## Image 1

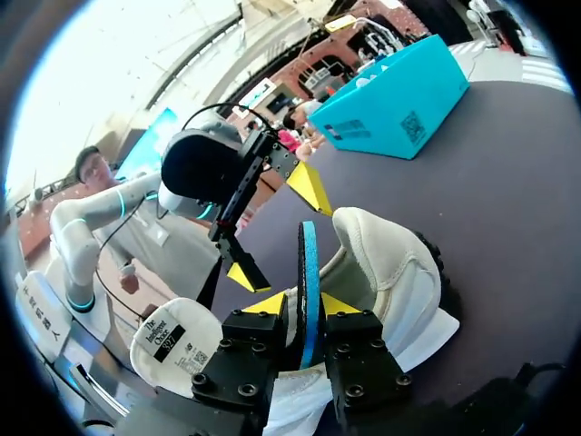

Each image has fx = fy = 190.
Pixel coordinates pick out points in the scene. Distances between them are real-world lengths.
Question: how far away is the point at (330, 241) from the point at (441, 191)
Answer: 18.6cm.

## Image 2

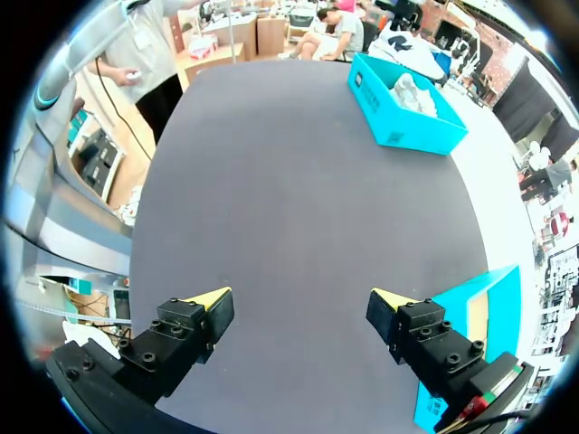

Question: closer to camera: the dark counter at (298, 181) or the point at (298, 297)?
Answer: The point at (298, 297).

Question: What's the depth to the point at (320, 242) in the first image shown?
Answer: 32.5cm.

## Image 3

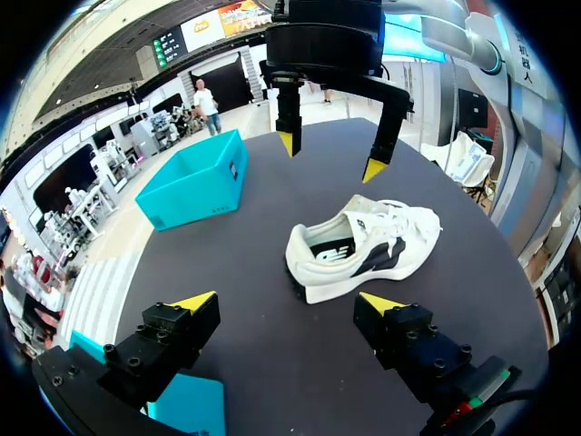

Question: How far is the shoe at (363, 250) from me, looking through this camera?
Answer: 22.8cm.

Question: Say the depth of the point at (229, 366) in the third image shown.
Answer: 22.3cm.

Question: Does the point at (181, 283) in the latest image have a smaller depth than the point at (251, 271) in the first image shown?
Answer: No.

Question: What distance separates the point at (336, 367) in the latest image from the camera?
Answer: 20.1cm.

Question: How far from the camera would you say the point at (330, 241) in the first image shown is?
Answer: 30.6cm.

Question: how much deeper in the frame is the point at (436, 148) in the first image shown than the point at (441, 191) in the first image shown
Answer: 4.5cm.

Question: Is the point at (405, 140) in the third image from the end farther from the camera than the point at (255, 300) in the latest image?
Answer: No.

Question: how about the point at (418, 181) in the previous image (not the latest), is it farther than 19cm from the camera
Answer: Yes.

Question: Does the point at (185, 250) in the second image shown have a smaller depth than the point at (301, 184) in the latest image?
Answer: Yes.

